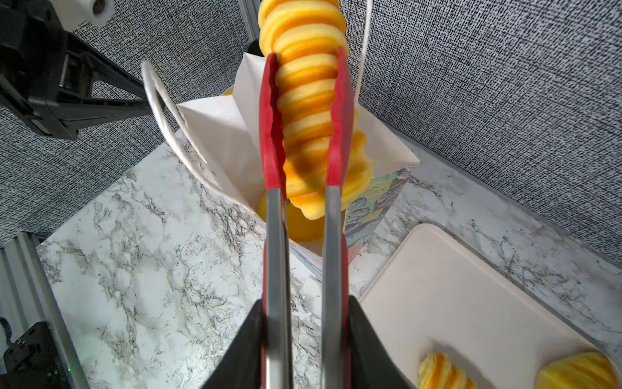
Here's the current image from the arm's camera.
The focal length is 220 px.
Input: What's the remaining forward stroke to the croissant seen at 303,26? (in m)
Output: About 0.079 m
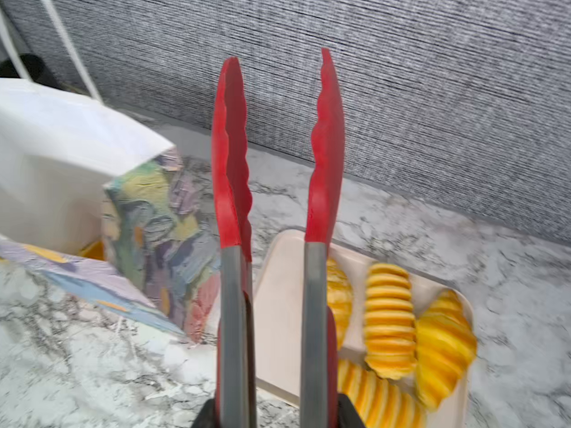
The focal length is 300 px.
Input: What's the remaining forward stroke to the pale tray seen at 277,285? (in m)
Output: About 0.323 m
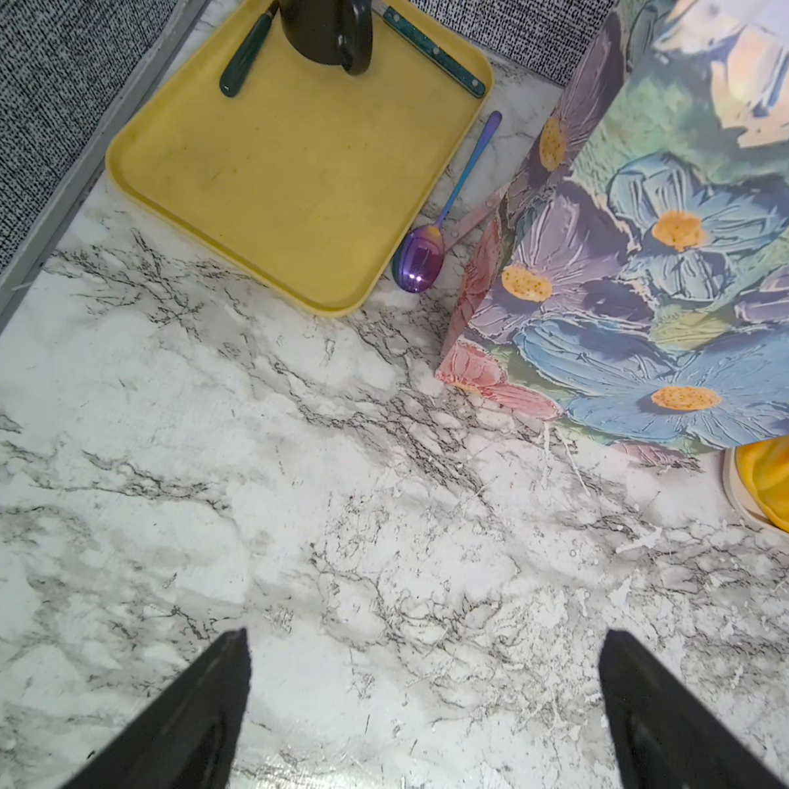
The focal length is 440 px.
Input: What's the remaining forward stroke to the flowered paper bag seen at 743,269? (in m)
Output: About 0.117 m
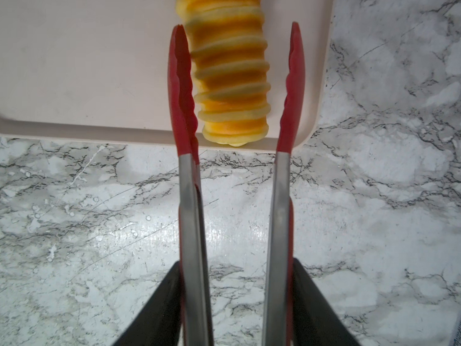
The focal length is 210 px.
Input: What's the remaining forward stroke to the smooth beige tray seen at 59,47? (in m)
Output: About 0.131 m
